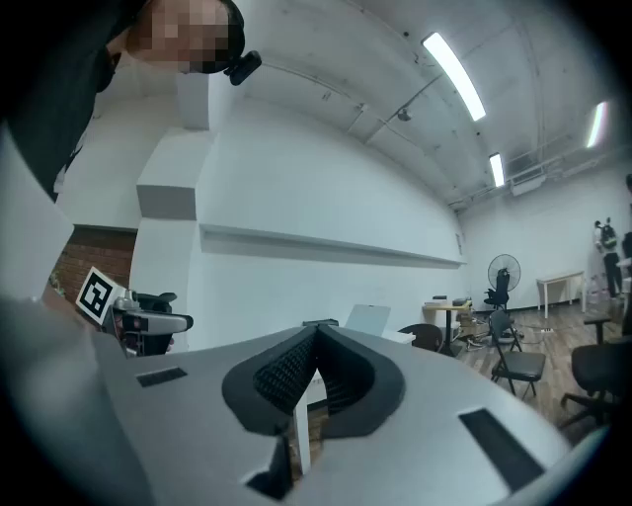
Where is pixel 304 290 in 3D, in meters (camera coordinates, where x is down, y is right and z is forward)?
(0.308, -0.101, 1.188)

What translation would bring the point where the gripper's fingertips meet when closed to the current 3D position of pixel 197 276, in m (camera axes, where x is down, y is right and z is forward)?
(0.104, -0.764, 0.709)

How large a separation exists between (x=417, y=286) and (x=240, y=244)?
2.275 m

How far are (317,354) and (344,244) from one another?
129.6 centimetres

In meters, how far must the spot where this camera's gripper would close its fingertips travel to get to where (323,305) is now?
1.190

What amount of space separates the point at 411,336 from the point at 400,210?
1603 mm

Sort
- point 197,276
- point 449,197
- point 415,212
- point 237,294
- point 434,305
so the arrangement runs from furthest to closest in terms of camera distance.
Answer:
point 449,197, point 415,212, point 434,305, point 237,294, point 197,276

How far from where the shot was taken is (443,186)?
2.605 metres

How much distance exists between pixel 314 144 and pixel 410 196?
1697 mm

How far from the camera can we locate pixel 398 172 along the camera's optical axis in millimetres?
2125

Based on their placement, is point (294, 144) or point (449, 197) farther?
point (449, 197)

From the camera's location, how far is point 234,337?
34.62 inches

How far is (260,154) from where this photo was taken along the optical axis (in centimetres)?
108.9

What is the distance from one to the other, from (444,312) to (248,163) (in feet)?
12.194

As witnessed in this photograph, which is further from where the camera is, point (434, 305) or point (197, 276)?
point (434, 305)

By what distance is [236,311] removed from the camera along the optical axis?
92.9cm

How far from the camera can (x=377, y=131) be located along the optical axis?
1611 mm

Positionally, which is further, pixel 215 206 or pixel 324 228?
pixel 324 228

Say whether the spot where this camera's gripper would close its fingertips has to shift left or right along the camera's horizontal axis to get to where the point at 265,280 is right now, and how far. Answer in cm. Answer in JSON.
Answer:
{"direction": "left", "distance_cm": 37.9}

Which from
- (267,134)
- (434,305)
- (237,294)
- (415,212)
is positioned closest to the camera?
(237,294)

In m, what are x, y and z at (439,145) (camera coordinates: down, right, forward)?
(-1.861, 2.149, 1.844)

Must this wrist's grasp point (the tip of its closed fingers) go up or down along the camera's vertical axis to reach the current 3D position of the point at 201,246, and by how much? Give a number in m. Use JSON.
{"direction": "up", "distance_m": 0.091}

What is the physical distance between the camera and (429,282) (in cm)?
210.9

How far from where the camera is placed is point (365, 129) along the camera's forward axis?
65.75 inches

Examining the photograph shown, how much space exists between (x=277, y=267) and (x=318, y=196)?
0.691 m

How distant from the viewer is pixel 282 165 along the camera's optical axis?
116.3 centimetres

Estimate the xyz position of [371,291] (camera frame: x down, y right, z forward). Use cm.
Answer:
(41.1, 57.6, 149.8)
